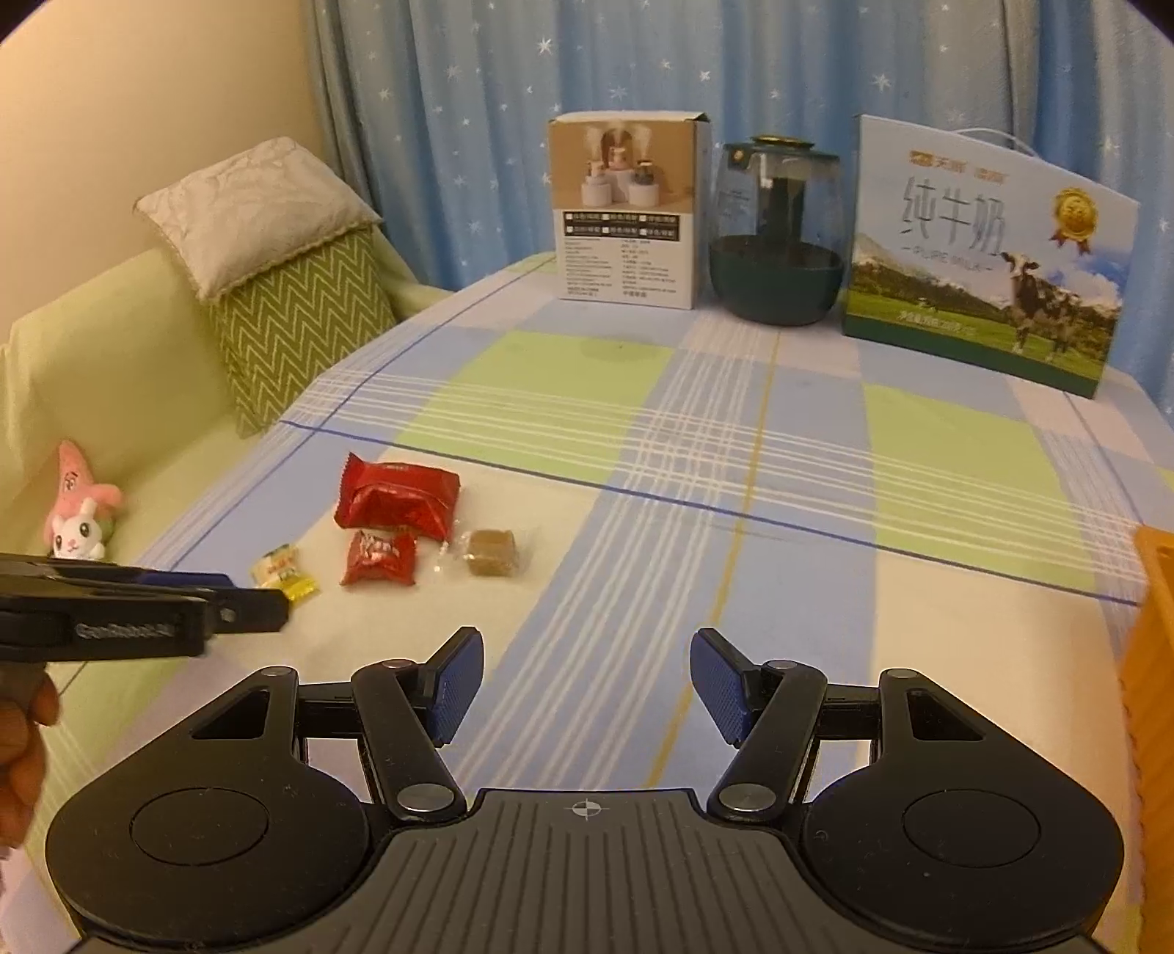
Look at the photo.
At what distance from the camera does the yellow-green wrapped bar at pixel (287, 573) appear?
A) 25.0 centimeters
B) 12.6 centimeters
A
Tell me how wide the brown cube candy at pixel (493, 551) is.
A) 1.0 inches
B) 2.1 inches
A
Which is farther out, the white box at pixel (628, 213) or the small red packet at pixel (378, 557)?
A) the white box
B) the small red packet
A
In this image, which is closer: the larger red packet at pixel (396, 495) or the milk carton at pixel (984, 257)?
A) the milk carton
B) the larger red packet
B
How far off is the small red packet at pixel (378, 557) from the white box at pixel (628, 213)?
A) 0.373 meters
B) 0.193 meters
A
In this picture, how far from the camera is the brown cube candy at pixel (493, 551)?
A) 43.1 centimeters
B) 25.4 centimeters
B
